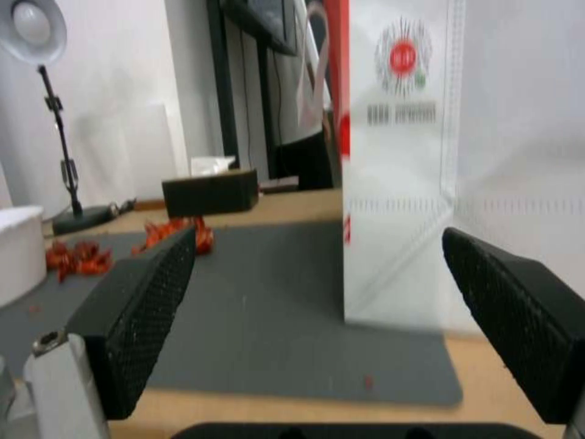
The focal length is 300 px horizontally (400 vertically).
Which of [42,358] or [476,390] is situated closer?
[42,358]

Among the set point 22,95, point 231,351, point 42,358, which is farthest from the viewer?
point 22,95

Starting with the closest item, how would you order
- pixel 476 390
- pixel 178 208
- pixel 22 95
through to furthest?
pixel 476 390
pixel 178 208
pixel 22 95

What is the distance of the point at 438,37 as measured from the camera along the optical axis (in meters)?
0.238

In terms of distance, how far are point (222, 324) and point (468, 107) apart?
295mm

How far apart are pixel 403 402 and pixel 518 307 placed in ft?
0.558

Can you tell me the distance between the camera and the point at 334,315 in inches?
13.00

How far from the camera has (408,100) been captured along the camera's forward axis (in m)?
0.253

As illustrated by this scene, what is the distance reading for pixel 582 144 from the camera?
0.217 m

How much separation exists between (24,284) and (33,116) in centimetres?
75.4

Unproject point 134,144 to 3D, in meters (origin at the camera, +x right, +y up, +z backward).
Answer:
(-0.485, 0.178, -0.907)

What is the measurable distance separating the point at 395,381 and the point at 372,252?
0.294ft

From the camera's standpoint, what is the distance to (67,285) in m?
0.487

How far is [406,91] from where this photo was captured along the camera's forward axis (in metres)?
0.252

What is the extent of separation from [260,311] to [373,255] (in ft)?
0.482

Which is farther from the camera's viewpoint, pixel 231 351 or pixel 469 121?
pixel 231 351

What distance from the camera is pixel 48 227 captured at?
87.5 centimetres

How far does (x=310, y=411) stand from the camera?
230 millimetres

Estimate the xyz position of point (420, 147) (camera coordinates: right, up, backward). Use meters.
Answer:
(0.113, 0.049, -0.259)

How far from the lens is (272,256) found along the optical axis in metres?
0.486

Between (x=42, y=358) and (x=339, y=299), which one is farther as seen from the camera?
(x=339, y=299)

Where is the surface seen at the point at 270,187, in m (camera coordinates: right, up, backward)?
(-0.104, 0.125, -1.445)
